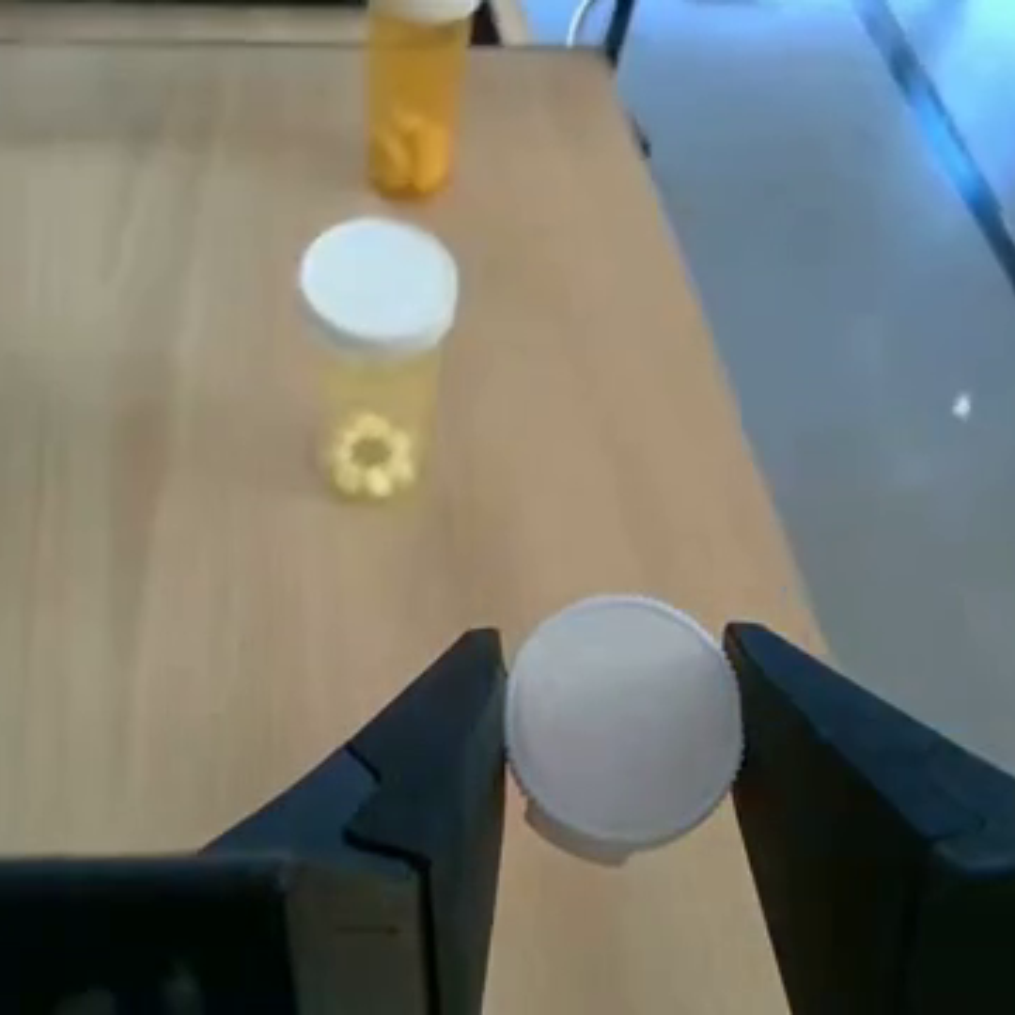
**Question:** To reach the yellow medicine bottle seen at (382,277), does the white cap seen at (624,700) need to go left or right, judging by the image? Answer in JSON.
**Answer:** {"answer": "left"}

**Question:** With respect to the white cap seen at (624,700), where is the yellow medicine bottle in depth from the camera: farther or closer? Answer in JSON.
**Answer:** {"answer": "farther"}

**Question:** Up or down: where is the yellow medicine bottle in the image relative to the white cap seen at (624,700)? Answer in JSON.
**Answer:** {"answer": "up"}

